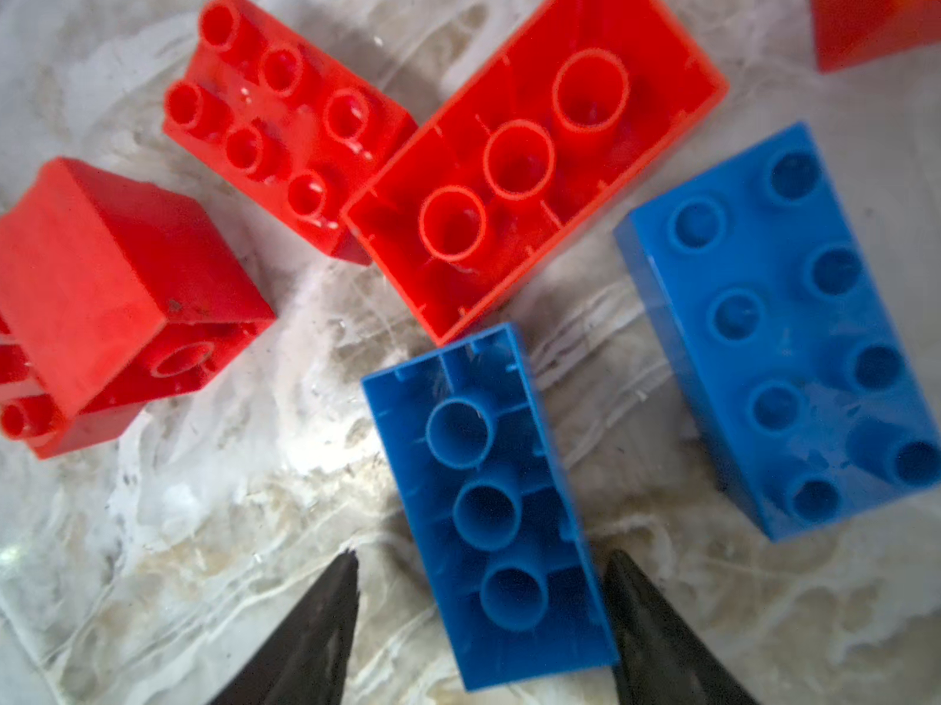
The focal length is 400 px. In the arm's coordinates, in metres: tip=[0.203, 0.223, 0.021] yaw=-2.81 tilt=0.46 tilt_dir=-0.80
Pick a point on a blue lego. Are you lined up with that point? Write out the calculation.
Blue lego: at (766, 312)
Going straight down, the gripper lands at: (476, 574)
Offset right in the image ≈ 0.056 m
Offset up in the image ≈ 0.058 m
Image right, in the arm's axes = (cos(yaw), sin(yaw)) = (cos(-2.81), sin(-2.81)) = (-0.946, -0.326)
Image up, in the arm's axes = (-sin(yaw), cos(yaw)) = (0.326, -0.946)
Move = offset right × image right + offset up × image up = 0.056 × (-0.946, -0.326) + 0.058 × (0.326, -0.946) = (-0.034, -0.073) m
Target = tip + move = (0.203, 0.223) + (-0.034, -0.073) = (0.169, 0.150) m
Length of the move = √((-0.034)² + (-0.073)²) = 0.081 m
Lined up (within 0.02 m)? 0.081 ≥ 0.02, so no
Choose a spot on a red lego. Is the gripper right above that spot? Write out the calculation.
Red lego: at (272, 113)
Going straight down, the gripper lands at: (476, 574)
Offset right in the image ≈ -0.041 m
Offset up in the image ≈ 0.098 m
Image right, in the arm's axes = (cos(yaw), sin(yaw)) = (cos(-2.81), sin(-2.81)) = (-0.946, -0.326)
Image up, in the arm's axes = (-sin(yaw), cos(yaw)) = (0.326, -0.946)
Move = offset right × image right + offset up × image up = -0.041 × (-0.946, -0.326) + 0.098 × (0.326, -0.946) = (0.071, -0.079) m
Target = tip + move = (0.203, 0.223) + (0.071, -0.079) = (0.274, 0.144) m
Length of the move = √(0.071² + (-0.079)²) = 0.106 m
Lined up (within 0.02 m)? 0.106 ≥ 0.02, so no
